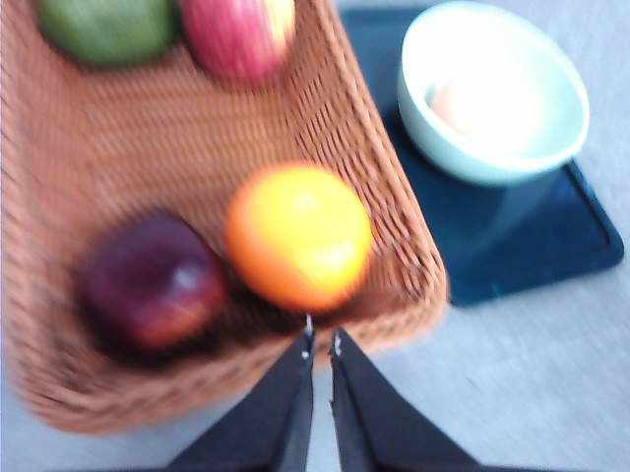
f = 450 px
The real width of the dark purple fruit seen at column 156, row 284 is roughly 6.0 centimetres.
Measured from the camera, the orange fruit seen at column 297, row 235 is 21.8 centimetres away.
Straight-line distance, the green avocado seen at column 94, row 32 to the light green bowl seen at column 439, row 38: 23.4 centimetres.
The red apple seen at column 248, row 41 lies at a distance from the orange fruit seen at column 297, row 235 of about 13.4 centimetres.
